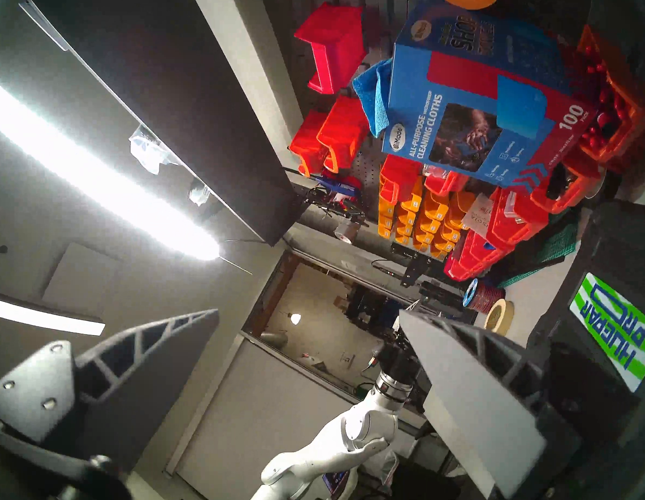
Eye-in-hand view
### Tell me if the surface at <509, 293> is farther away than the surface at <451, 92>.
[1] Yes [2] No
1

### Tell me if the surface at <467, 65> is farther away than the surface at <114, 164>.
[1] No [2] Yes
1

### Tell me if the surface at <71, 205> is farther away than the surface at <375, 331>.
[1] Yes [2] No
2

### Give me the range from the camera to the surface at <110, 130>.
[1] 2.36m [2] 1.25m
2

